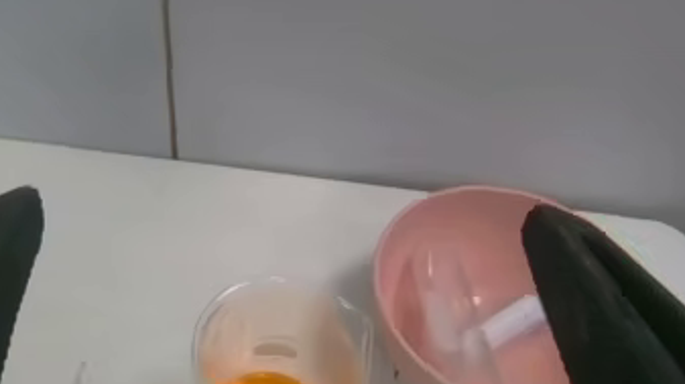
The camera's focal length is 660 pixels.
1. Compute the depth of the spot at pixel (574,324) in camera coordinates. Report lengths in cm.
around 10.7 cm
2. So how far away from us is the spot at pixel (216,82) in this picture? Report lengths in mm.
around 451 mm
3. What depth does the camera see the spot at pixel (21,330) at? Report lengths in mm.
around 383 mm
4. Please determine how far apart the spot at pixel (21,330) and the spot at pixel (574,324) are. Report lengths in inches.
around 14.5 in
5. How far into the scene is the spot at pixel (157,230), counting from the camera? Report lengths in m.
around 0.453 m
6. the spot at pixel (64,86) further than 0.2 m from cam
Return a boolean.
true
